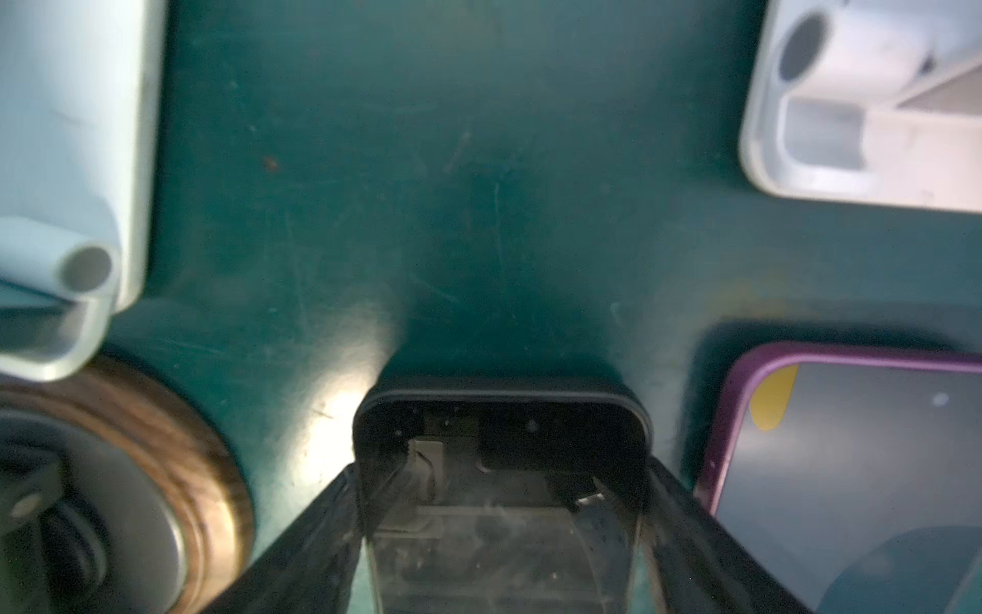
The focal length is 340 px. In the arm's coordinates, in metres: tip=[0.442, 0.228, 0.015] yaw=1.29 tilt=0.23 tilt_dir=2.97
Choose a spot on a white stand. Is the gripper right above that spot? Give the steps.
White stand: pixel (875, 134)
Spot straight below the gripper: (488, 481)
Gap right in the image ~ 0.070 m
Gap up in the image ~ 0.082 m
Image right, in the arm's axes = (cos(yaw), sin(yaw)) = (cos(1.29), sin(1.29)) = (0.277, 0.961)
Image up, in the arm's axes = (-sin(yaw), cos(yaw)) = (-0.961, 0.277)
Move = gap right * image right + gap up * image up = 0.070 * (0.277, 0.961) + 0.082 * (-0.961, 0.277) = (-0.059, 0.090) m
Goal = tip + move = (0.442, 0.228) + (-0.059, 0.090) = (0.383, 0.318) m
Distance to move = sqrt((-0.059)**2 + 0.090**2) = 0.108 m
Lined up (within 0.02 m)? 0.108 >= 0.02, so no
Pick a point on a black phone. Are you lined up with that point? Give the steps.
Black phone: pixel (502, 451)
Spot straight below the gripper: (488, 481)
Gap right in the image ~ 0.003 m
Gap up in the image ~ 0.015 m
Image right, in the arm's axes = (cos(yaw), sin(yaw)) = (cos(1.29), sin(1.29)) = (0.277, 0.961)
Image up, in the arm's axes = (-sin(yaw), cos(yaw)) = (-0.961, 0.277)
Move = gap right * image right + gap up * image up = 0.003 * (0.277, 0.961) + 0.015 * (-0.961, 0.277) = (-0.014, 0.007) m
Goal = tip + move = (0.442, 0.228) + (-0.014, 0.007) = (0.428, 0.235) m
Distance to move = sqrt((-0.014)**2 + 0.007**2) = 0.016 m
Lined up (within 0.02 m)? 0.016 < 0.02, so yes
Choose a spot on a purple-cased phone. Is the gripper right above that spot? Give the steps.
Purple-cased phone: pixel (850, 479)
Spot straight below the gripper: (488, 481)
Gap right in the image ~ 0.098 m
Gap up in the image ~ 0.001 m
Image right, in the arm's axes = (cos(yaw), sin(yaw)) = (cos(1.29), sin(1.29)) = (0.277, 0.961)
Image up, in the arm's axes = (-sin(yaw), cos(yaw)) = (-0.961, 0.277)
Move = gap right * image right + gap up * image up = 0.098 * (0.277, 0.961) + 0.001 * (-0.961, 0.277) = (0.026, 0.094) m
Goal = tip + move = (0.442, 0.228) + (0.026, 0.094) = (0.468, 0.322) m
Distance to move = sqrt(0.026**2 + 0.094**2) = 0.098 m
Lined up (within 0.02 m)? 0.098 >= 0.02, so no
